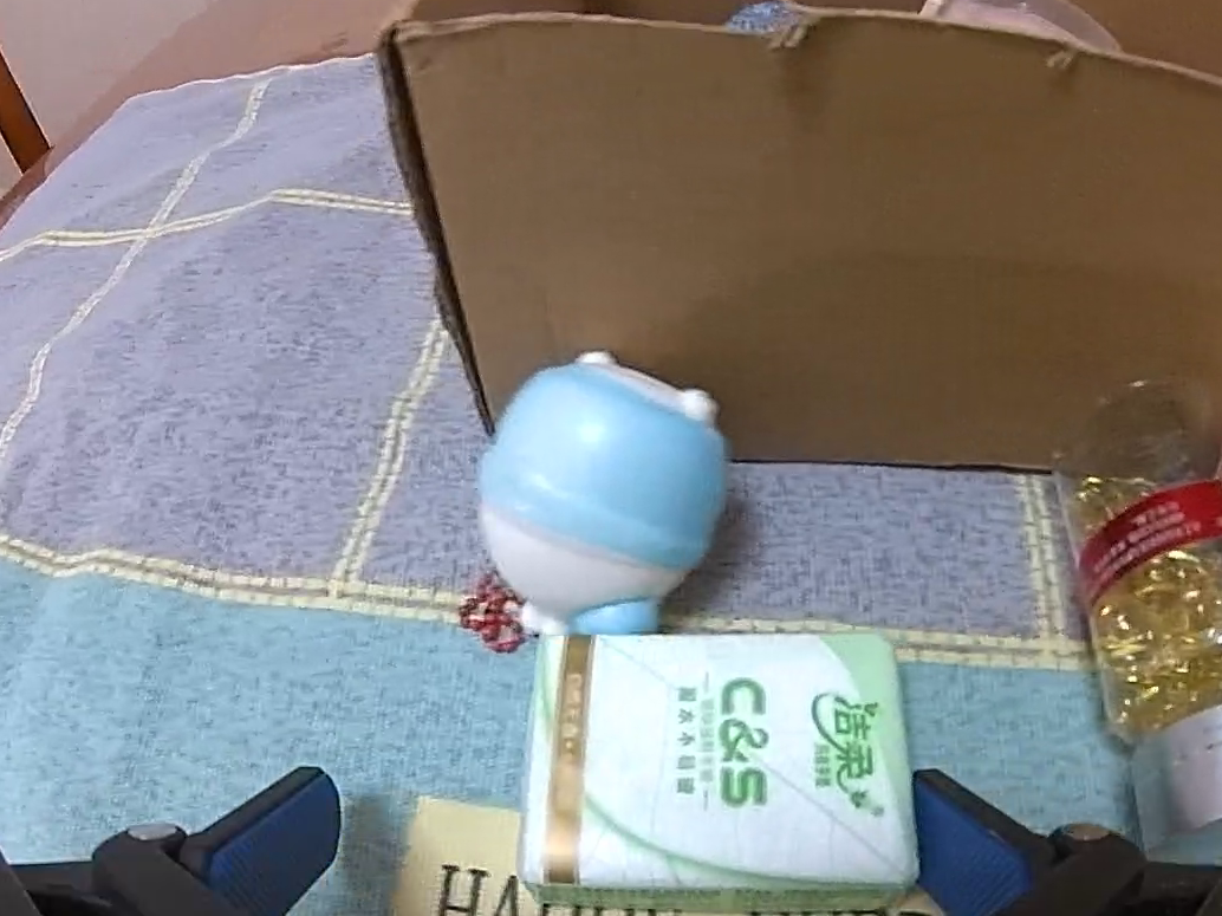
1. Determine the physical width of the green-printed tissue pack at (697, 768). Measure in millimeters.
62 mm
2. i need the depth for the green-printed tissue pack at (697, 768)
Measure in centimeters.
13.7 cm
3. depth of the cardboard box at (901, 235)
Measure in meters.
0.136 m
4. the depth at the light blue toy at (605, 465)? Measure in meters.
0.151 m
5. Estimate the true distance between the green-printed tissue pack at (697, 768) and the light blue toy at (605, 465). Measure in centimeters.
5.3 cm
